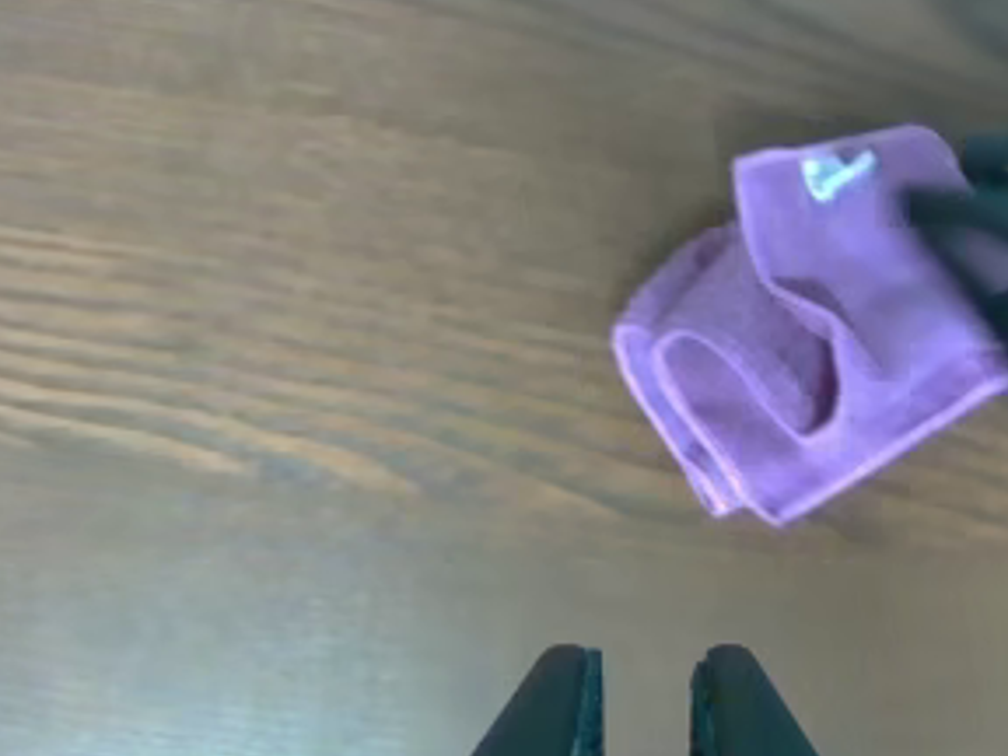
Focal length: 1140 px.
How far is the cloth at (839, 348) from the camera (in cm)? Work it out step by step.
Physical size ≈ 11.3 cm
Edges: (735, 178), (902, 450)
Size in pixels = √((902 − 735)² + (450 − 178)²) = 319 px
Distance = focal length × physical size ÷ size in pixels = 1140 × 11.3 ÷ 319 = 40.4 cm
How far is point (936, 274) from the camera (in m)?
0.39
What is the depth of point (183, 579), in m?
0.40
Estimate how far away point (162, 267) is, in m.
0.43
